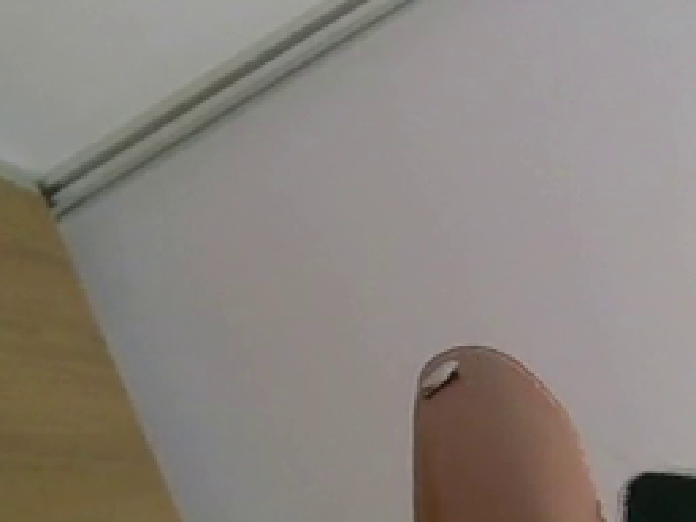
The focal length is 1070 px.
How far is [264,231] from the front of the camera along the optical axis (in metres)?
0.88

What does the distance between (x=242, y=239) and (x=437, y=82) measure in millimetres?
197

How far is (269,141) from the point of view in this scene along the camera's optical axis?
2.929 feet

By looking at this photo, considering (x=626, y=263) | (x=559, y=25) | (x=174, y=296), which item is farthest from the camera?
(x=174, y=296)

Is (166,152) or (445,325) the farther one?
(166,152)

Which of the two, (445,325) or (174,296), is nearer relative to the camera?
(445,325)

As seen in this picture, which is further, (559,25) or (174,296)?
(174,296)

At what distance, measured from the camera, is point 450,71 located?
85.1 centimetres

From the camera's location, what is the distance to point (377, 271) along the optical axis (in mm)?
833

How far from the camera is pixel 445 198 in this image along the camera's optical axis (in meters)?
0.83

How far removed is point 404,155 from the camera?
84.8 centimetres

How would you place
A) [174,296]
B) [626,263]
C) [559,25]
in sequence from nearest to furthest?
[626,263] → [559,25] → [174,296]

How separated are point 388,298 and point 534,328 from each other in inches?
4.60

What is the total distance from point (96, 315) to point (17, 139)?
0.484 ft

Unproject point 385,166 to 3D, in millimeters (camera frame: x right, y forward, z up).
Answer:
(32, 852, 72)

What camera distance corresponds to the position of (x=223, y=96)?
899 mm

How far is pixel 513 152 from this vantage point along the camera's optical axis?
817 millimetres

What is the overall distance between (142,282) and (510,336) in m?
0.31

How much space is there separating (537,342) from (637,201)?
12.7cm

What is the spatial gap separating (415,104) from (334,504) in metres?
0.32

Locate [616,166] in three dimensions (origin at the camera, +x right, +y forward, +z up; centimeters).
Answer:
(19.9, 78.6, 7.1)

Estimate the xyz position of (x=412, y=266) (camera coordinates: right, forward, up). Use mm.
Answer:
(51, 824, -5)

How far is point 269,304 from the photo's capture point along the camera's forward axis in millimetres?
858
